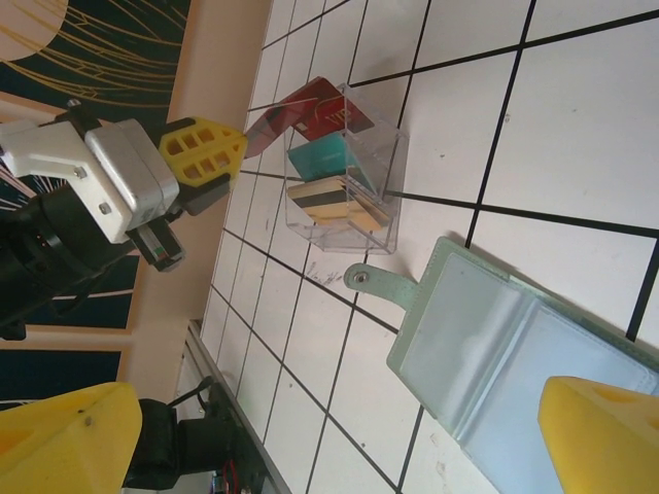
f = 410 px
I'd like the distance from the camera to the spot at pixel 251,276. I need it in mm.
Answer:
Somewhere near 552mm.
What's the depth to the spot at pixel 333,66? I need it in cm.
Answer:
The depth is 44.2cm.
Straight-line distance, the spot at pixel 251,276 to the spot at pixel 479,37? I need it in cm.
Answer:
Around 39.0cm.
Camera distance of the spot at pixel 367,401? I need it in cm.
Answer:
Maybe 31.7cm.
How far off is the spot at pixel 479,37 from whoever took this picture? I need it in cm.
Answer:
About 27.3cm.
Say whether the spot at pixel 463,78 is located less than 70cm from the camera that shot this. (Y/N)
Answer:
Y.
